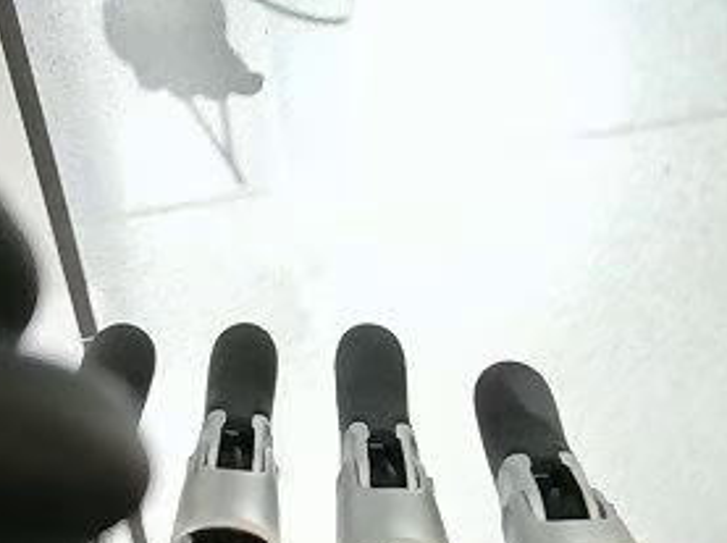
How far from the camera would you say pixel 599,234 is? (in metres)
It's about 0.566 metres away.
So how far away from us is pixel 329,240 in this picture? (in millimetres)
I'd say 573 millimetres.
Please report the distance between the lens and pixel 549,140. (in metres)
Roughly 0.550 metres from the viewpoint.
